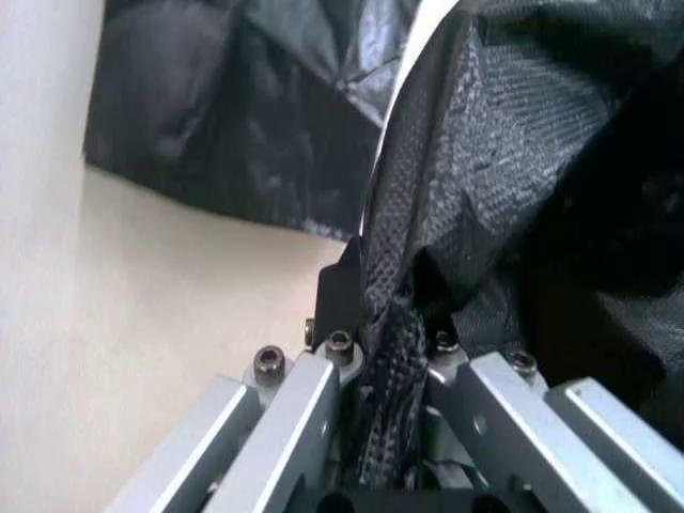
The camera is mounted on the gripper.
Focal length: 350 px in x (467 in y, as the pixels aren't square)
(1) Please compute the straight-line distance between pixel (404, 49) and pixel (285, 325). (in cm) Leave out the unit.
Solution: 29.3
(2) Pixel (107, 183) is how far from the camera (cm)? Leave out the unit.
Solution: 30.6
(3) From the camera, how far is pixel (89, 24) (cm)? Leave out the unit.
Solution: 24.5
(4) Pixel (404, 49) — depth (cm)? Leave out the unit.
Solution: 39.6
